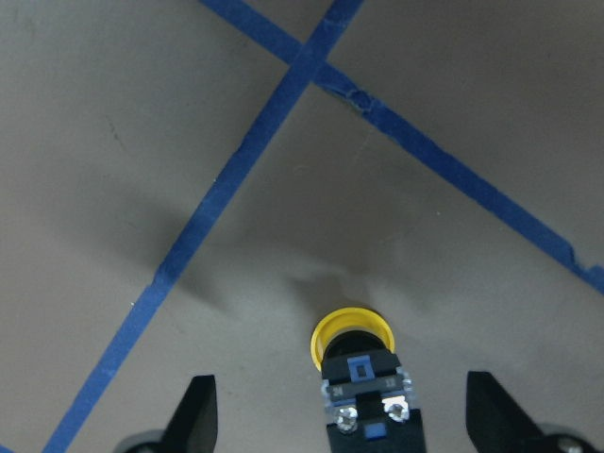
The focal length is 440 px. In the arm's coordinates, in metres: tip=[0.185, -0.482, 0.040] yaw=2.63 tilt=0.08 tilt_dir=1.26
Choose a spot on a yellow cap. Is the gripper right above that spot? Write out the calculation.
Yellow cap: pixel (351, 318)
Where the gripper would land: (338, 385)
Error right in the picture ≈ 0.009 m
Error up in the picture ≈ 0.008 m
Picture right, in the arm's axes = (cos(yaw), sin(yaw)) = (cos(2.63), sin(2.63)) = (-0.872, 0.490)
Picture up, in the arm's axes = (-sin(yaw), cos(yaw)) = (-0.490, -0.872)
Move = error right × picture right + error up × picture up = 0.009 × (-0.872, 0.490) + 0.008 × (-0.490, -0.872) = (-0.012, -0.003) m
New position = tip + move = (0.185, -0.482) + (-0.012, -0.003) = (0.173, -0.485) m
Distance to move = √((-0.012)² + (-0.003)²) = 0.012 m
Lined up (within 0.02 m)? 0.012 < 0.02, so yes
